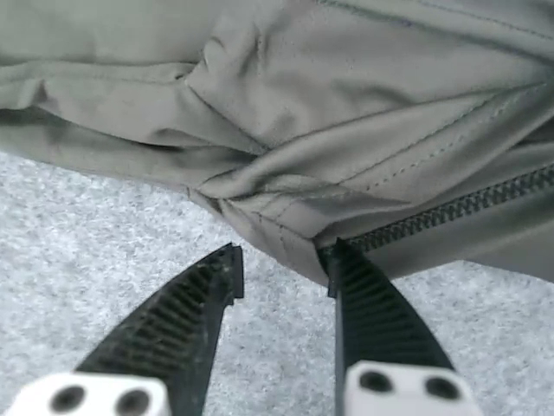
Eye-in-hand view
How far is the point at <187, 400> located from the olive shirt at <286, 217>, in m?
0.073 metres

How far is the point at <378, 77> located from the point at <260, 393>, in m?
0.158 metres

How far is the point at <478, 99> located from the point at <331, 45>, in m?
0.052 metres

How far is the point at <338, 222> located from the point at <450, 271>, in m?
0.059 metres

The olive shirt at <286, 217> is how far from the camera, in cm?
14.1 centimetres

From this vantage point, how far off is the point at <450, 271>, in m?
0.167 metres

